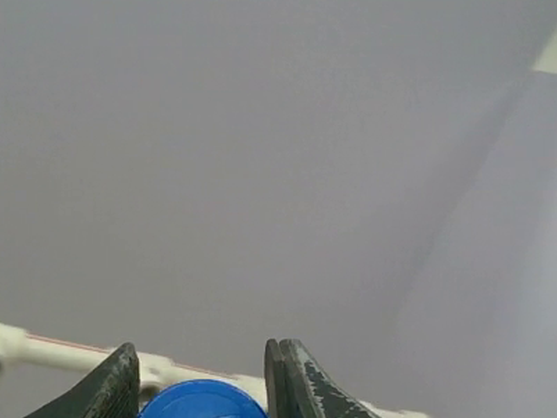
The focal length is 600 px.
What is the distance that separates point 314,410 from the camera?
0.095 m

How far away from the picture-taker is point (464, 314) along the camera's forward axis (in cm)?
93.1

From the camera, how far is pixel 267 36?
75.9 centimetres

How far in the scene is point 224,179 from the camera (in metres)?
0.797

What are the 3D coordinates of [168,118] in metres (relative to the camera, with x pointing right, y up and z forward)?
(-0.135, 0.109, 0.732)

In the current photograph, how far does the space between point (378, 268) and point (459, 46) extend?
358mm

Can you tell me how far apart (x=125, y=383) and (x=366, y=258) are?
34.23 inches

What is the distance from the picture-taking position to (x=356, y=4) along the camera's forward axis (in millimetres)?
803

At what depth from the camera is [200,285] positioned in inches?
32.71

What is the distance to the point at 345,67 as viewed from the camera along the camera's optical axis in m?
0.828

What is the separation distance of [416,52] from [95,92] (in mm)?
456

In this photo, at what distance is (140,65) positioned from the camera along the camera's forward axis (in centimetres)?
69.5

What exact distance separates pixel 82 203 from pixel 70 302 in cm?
13.1

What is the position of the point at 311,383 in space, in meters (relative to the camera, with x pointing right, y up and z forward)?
(0.006, -0.032, 0.108)

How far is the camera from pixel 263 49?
76.2 cm

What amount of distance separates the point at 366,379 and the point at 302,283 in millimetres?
255

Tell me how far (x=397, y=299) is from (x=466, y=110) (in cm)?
32.7

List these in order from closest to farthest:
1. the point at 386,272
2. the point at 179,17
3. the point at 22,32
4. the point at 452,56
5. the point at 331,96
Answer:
1. the point at 22,32
2. the point at 179,17
3. the point at 331,96
4. the point at 452,56
5. the point at 386,272

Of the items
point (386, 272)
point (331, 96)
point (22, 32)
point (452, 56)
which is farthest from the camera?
point (386, 272)

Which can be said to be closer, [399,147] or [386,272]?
[399,147]

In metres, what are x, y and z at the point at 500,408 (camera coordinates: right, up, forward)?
(0.311, -0.281, 0.840)

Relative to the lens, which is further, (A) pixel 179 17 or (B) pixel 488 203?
(B) pixel 488 203

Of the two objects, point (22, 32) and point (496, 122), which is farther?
point (496, 122)
